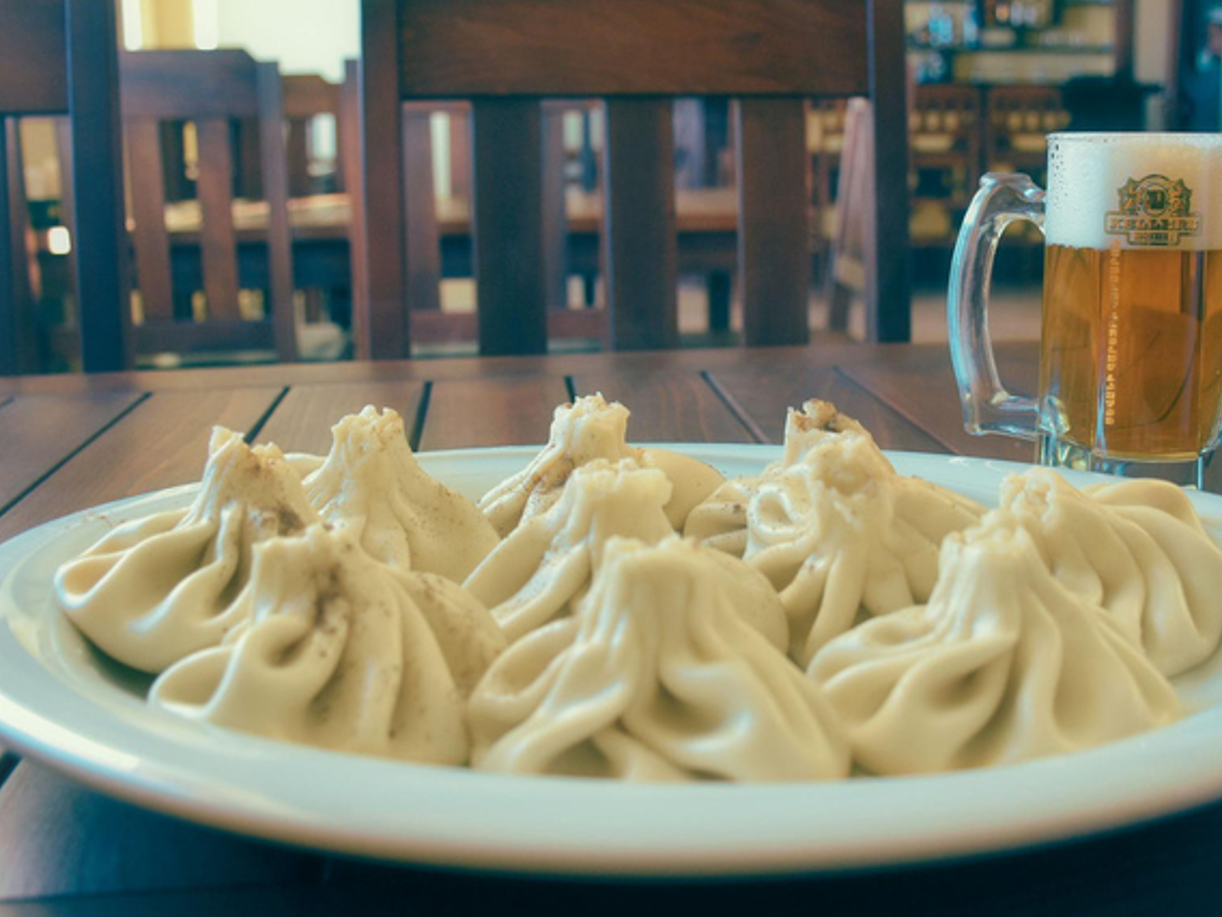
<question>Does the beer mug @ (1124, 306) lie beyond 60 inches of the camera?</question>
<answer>no</answer>
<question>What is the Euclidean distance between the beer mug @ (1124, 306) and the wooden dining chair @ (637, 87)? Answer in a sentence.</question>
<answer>My estimate is 25.1 inches.</answer>
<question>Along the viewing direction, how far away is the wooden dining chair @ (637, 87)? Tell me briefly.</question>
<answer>63.1 inches.</answer>
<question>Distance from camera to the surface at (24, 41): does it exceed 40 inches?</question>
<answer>yes</answer>
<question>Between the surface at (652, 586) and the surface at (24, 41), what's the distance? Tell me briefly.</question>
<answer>About 38.3 inches, straight-line.</answer>
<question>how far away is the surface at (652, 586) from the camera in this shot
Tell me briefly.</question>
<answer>Roughly 30.8 inches.</answer>
